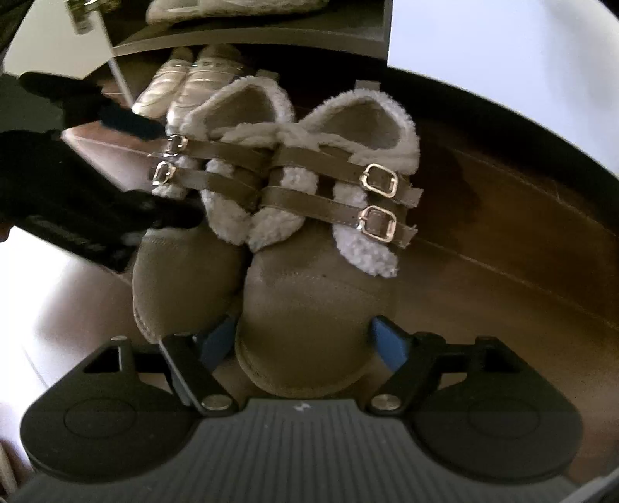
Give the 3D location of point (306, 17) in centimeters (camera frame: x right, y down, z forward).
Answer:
(0.1, -19.5, 18.3)

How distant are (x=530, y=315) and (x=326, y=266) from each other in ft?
0.562

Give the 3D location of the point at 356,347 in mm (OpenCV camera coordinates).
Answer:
(23, 43, 119)

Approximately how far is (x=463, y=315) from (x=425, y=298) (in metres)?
0.031

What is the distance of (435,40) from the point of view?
0.435 ft

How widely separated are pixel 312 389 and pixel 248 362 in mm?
33

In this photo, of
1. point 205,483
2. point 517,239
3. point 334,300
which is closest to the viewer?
point 205,483

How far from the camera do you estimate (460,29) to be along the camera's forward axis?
0.117 meters

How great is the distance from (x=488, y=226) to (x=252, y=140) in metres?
0.194

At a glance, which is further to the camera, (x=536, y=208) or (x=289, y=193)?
(x=536, y=208)

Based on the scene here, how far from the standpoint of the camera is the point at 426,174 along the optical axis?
232 mm

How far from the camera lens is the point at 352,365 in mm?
119

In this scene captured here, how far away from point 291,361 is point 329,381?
0.019 m

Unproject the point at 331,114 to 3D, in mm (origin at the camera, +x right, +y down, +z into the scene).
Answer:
(14, -74, 145)

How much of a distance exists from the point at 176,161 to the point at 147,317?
9.2 cm

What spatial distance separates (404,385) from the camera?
6.2cm

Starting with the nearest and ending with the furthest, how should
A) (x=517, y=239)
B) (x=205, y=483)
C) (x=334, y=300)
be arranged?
(x=205, y=483) → (x=334, y=300) → (x=517, y=239)

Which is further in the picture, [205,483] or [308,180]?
[308,180]

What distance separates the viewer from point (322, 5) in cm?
18.1

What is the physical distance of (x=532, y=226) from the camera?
0.199m

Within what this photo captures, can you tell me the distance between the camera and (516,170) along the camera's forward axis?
22.7cm

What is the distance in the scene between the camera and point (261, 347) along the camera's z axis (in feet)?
0.417

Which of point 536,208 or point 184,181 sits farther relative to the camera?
point 536,208
